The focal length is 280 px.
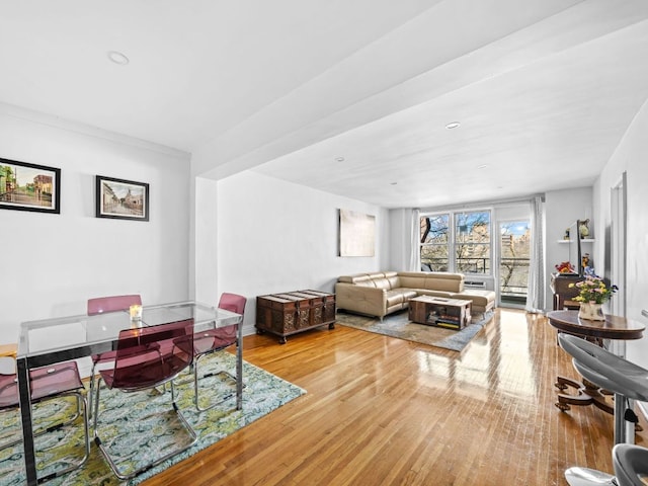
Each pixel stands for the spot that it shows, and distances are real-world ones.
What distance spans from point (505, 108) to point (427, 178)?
235 cm

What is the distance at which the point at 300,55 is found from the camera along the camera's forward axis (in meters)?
1.81

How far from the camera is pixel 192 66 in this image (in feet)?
6.41

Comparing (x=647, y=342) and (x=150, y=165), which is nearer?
(x=647, y=342)

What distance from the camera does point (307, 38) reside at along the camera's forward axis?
5.49 feet

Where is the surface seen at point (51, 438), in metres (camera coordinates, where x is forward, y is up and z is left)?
(1.97, -1.37, 1.90)

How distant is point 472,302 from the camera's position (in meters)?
5.55

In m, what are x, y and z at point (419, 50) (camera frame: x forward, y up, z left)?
(1.52, 1.04, -0.52)

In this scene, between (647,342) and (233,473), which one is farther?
(647,342)

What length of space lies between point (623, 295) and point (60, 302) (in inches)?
228

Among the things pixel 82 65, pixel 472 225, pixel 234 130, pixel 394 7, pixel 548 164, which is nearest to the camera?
pixel 394 7

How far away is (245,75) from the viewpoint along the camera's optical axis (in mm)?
2045

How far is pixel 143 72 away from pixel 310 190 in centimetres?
362

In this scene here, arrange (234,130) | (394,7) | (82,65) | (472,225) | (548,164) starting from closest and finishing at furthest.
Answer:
1. (394,7)
2. (82,65)
3. (234,130)
4. (548,164)
5. (472,225)

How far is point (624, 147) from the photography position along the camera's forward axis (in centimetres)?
297

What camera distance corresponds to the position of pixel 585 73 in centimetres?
194

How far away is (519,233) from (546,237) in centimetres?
72

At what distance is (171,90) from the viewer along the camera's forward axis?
2260mm

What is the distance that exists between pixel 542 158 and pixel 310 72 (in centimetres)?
348

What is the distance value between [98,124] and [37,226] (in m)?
1.14

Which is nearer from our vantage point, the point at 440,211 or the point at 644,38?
the point at 644,38

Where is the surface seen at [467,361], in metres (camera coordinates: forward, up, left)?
(3.34, -1.41, -1.70)

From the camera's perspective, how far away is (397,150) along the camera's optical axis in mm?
3451
